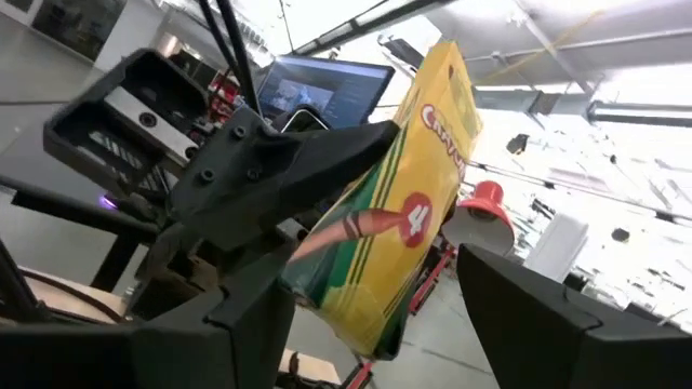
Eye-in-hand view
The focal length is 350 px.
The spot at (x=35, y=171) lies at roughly 75.7 centimetres from the camera.
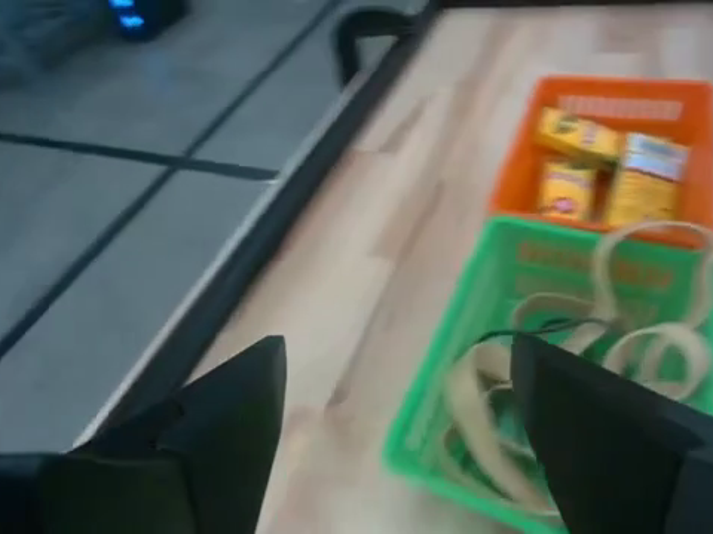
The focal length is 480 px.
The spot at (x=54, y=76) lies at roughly 315.0 centimetres from the camera.
